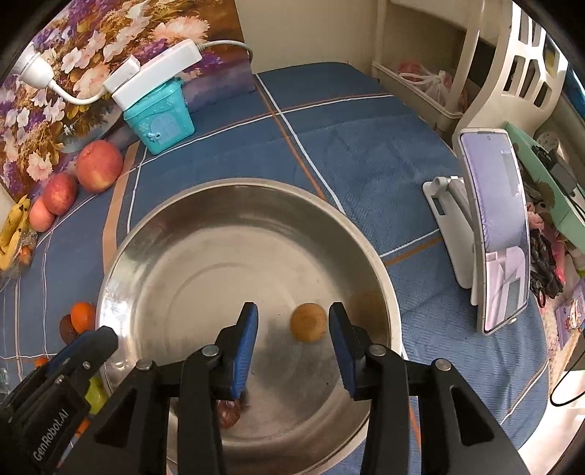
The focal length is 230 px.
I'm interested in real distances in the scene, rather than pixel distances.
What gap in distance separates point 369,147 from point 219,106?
22.7cm

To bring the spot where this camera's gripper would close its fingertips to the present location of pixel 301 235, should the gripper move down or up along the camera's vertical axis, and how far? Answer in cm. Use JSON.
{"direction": "up", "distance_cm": 4.8}

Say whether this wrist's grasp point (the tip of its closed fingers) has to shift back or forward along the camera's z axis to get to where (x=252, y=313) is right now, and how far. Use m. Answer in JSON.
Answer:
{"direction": "back", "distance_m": 0.024}

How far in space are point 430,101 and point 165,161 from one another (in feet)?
1.310

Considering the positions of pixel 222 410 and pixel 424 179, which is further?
pixel 424 179

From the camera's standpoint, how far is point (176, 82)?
18.5cm

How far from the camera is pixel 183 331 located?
0.155m

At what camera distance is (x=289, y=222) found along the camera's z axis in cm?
16.9

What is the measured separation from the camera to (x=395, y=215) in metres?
0.178

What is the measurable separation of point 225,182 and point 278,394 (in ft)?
0.540

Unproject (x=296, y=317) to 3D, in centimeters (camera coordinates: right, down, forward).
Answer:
(0.3, 4.4, 14.4)

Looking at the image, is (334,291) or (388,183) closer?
(334,291)

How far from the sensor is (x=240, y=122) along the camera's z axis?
0.807ft

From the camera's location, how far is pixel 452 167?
0.197 metres

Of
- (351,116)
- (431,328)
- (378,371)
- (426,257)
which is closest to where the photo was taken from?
(378,371)

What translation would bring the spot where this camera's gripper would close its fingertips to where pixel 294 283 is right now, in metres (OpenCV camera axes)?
(0.001, -0.013, 0.034)

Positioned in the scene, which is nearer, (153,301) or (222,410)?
(222,410)

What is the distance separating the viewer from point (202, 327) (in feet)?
0.513

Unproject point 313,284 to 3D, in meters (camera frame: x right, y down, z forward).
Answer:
(0.016, 0.024, 0.161)

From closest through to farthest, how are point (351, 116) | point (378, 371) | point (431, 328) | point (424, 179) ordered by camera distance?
1. point (378, 371)
2. point (431, 328)
3. point (424, 179)
4. point (351, 116)

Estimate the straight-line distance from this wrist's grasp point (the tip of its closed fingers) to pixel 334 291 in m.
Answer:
0.040

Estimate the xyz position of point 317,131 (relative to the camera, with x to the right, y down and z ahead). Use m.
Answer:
(0.029, -0.135, 0.227)

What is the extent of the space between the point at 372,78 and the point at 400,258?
337 millimetres

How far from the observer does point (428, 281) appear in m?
0.154

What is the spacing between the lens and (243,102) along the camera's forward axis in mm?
269

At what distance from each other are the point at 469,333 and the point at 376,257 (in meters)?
0.114

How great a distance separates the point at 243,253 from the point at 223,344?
0.102 metres
